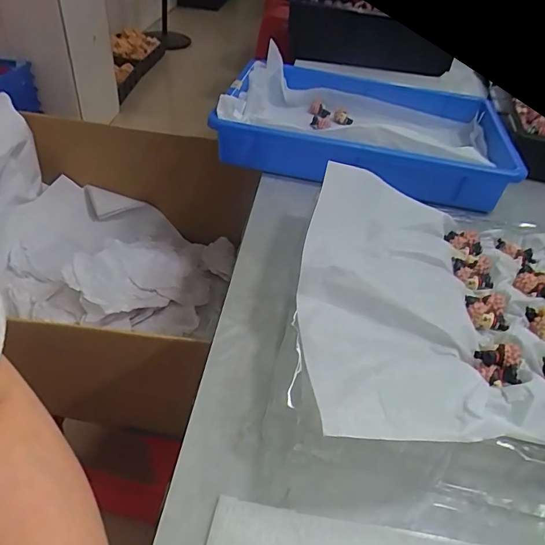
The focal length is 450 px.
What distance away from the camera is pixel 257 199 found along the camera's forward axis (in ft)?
1.69

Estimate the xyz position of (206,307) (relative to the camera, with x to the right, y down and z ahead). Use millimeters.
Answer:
(-98, 52, 666)

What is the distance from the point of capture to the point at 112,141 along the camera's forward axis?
0.75 meters

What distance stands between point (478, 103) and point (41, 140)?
2.386 ft

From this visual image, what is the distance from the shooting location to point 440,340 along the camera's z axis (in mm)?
332

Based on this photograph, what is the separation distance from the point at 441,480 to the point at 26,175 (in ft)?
2.42

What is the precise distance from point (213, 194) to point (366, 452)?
52.6 centimetres

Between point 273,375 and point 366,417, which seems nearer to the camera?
point 366,417

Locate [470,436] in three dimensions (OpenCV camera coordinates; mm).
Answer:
(110, 91, 250)

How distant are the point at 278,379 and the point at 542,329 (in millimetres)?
206

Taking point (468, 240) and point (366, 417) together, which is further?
point (468, 240)

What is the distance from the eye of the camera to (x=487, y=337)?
1.143 feet

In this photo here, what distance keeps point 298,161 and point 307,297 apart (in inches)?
10.60

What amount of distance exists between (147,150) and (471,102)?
510 millimetres

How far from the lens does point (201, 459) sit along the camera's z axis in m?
0.28

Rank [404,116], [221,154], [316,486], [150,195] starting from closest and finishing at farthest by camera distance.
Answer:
[316,486], [221,154], [404,116], [150,195]

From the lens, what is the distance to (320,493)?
0.905 ft

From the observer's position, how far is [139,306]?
24.38 inches

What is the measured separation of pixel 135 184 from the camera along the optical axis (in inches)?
31.26

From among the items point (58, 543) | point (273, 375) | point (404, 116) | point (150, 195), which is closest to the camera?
point (58, 543)

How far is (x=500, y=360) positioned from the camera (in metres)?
0.32

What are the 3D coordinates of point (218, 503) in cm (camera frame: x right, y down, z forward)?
(-3.1, 13.6, 26.5)

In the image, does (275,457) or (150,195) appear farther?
(150,195)
